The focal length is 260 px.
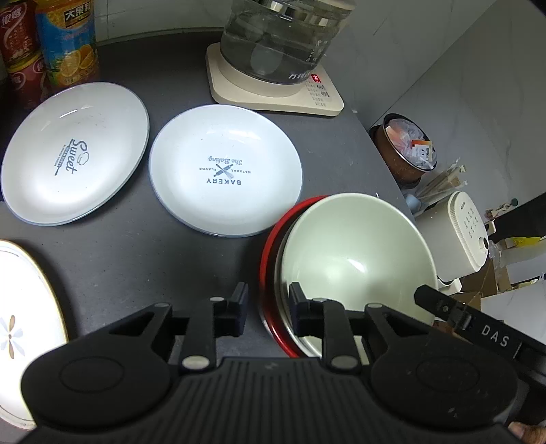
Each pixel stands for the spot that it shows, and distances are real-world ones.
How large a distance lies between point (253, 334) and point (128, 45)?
0.454m

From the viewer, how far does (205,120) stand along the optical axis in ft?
0.951

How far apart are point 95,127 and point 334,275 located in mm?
334

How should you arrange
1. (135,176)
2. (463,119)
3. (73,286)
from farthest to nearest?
(463,119)
(135,176)
(73,286)

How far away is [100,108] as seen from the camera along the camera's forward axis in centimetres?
24.6

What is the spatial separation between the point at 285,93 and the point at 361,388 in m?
0.372

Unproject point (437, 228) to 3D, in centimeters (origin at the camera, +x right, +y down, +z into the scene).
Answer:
(39.3, 0.5, 50.8)

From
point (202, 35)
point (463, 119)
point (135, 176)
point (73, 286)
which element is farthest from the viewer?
point (463, 119)

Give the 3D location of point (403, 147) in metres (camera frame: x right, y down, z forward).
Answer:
(0.409, -0.246, 0.684)

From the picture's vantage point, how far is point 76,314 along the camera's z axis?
0.190 metres

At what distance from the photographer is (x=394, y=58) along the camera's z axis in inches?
22.97

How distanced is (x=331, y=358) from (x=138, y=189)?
10.49 inches

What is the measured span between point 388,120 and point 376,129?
0.180 ft

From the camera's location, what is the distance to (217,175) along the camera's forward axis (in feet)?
0.945

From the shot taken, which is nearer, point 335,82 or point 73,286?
point 73,286

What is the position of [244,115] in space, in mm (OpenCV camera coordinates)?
(-34, -142, 304)

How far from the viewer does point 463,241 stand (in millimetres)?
457

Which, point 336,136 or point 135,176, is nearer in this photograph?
point 135,176

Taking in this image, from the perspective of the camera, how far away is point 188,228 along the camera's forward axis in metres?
0.262

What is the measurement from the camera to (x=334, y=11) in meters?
0.212

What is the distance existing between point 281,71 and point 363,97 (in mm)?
612

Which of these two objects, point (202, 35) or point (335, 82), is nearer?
point (202, 35)

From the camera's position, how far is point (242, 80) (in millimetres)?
310
